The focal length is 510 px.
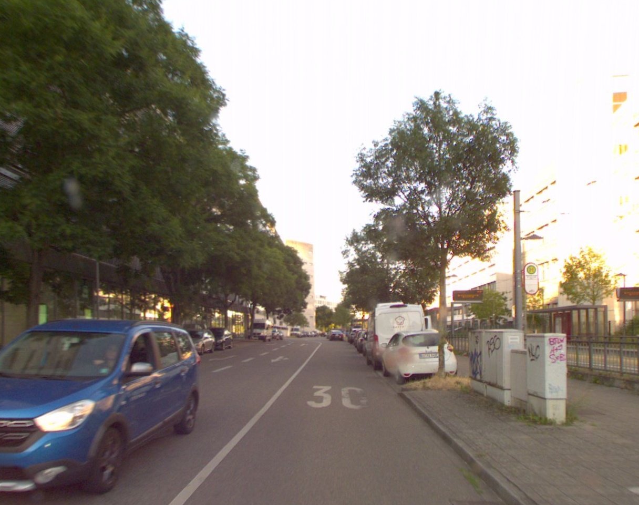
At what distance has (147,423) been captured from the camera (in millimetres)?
5477

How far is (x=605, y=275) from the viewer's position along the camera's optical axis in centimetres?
3958

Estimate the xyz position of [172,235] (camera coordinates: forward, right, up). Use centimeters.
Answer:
(1243, -367, 41)

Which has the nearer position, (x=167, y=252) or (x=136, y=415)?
(x=136, y=415)

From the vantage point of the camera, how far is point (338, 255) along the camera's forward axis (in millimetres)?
27003

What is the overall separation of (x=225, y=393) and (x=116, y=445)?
7.86m

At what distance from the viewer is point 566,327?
39793mm

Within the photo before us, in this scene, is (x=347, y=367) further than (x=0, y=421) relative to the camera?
Yes

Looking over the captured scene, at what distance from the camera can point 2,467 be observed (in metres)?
3.73

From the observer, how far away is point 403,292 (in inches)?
951

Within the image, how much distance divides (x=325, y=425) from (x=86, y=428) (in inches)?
190

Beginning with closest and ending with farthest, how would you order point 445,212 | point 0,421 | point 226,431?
point 0,421, point 226,431, point 445,212

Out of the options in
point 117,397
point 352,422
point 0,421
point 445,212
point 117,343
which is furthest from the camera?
point 445,212

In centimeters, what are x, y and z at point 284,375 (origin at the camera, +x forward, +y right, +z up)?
(1758, -132, -432)

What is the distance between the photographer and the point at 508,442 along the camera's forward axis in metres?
6.77

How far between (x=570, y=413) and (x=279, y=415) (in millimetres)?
4823

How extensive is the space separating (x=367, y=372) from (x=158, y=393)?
1461cm

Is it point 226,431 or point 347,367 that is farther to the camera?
point 347,367

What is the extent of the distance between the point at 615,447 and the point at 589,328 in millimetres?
33964

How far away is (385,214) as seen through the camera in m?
13.1

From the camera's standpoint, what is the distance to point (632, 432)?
732cm

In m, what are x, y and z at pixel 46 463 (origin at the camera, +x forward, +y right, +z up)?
(3.87, -2.29, -1.73)

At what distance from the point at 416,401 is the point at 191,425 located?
526 cm
